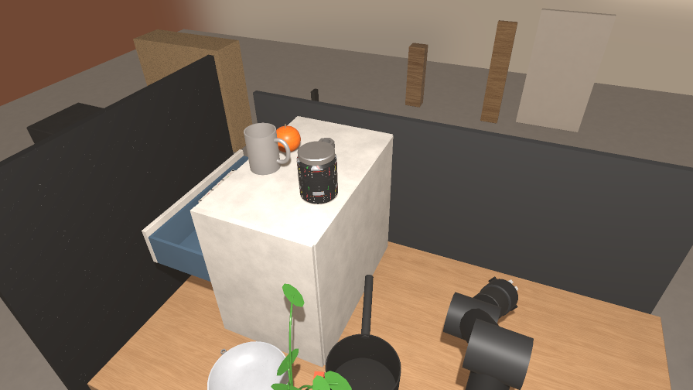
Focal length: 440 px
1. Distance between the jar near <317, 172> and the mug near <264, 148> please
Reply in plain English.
About 18.0cm.
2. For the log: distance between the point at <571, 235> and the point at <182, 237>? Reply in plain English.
My estimate is 110.6cm.
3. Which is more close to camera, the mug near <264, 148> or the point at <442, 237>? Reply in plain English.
The mug near <264, 148> is closest.
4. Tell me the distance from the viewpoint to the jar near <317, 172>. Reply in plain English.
Approximately 90.7cm.
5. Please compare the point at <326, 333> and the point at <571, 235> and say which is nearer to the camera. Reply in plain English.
That would be the point at <326, 333>.
